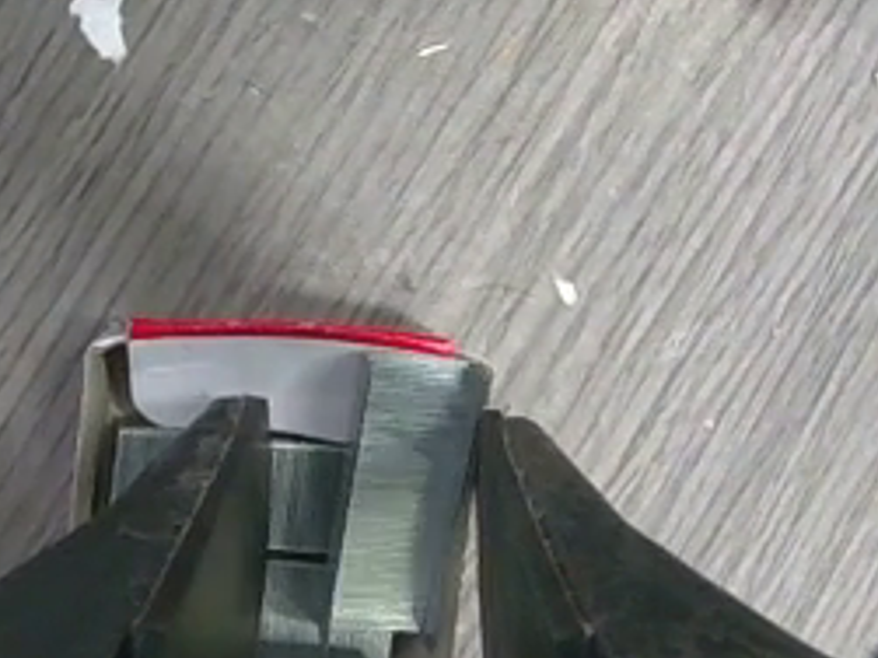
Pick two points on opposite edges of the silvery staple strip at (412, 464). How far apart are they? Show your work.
True size ≈ 3.2 cm
Edges: (384, 633), (431, 357)
Apparent size = √((431 - 384)² + (633 - 357)²) = 280 px
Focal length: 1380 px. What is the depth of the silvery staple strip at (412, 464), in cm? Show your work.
Distance from the camera = focal length × true size / apparent size = 1380 × 3.2 / 280 = 15.8 cm
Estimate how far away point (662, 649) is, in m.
0.082
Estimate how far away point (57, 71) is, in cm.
15.0
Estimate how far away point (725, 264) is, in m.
0.171
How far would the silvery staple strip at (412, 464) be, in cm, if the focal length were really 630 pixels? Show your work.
Distance from the camera = focal length × true size / apparent size = 630 × 3.2 / 280 = 7.2 cm
